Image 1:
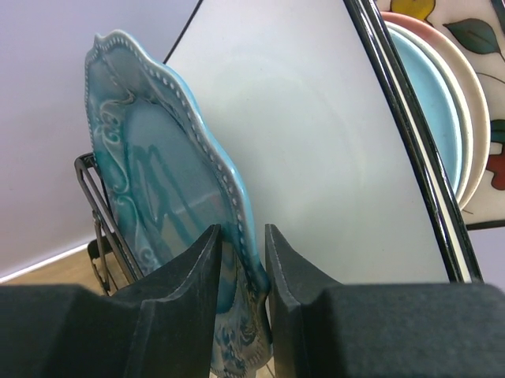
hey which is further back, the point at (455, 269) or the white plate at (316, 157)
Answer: The white plate at (316, 157).
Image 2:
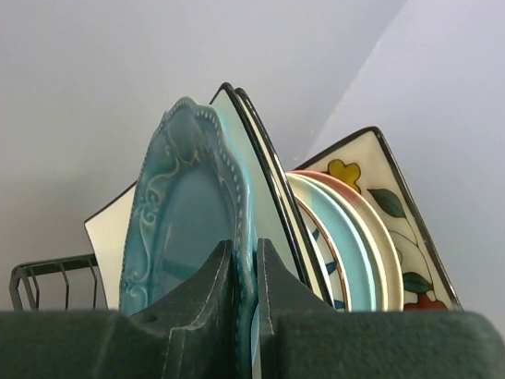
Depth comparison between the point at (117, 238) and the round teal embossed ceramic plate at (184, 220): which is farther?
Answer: The point at (117, 238).
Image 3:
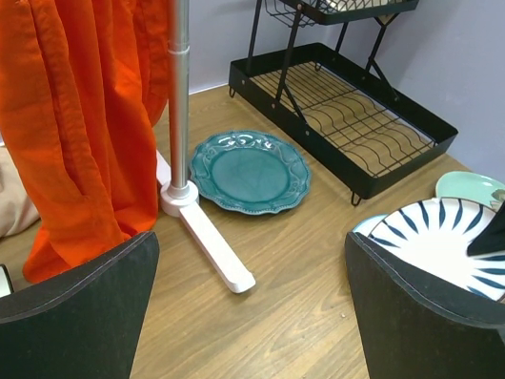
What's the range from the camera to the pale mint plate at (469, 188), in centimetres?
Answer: Around 69.2 cm.
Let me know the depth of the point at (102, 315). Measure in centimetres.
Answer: Around 10.0 cm.
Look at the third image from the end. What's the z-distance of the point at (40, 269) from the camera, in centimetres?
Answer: Around 41.2 cm.
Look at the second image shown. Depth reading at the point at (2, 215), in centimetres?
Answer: Around 30.6 cm.
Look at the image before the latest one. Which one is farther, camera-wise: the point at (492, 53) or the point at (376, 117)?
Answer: The point at (376, 117).
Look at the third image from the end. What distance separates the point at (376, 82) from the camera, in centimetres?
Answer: Around 11.3 cm.
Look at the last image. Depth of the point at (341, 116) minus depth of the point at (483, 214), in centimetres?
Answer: Around 30.7 cm.
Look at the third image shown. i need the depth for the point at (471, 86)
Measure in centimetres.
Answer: Around 73.5 cm.
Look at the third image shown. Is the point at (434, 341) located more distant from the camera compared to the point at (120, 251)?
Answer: No.
